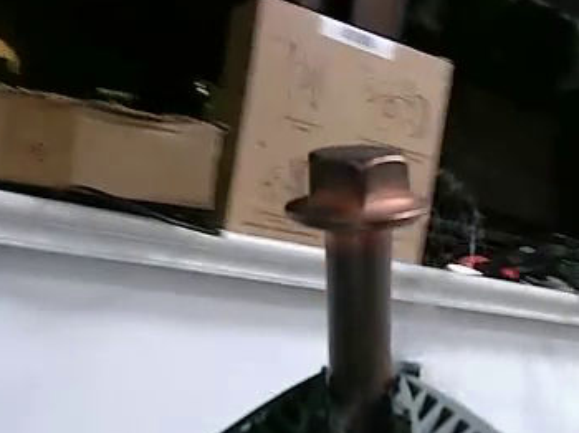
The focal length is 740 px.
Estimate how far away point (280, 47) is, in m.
0.546
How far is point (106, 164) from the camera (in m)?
0.414
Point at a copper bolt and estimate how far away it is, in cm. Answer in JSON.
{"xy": [358, 197], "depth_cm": 11.0}
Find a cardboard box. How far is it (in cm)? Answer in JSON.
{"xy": [311, 81], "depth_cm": 56.7}
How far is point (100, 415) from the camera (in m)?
0.471
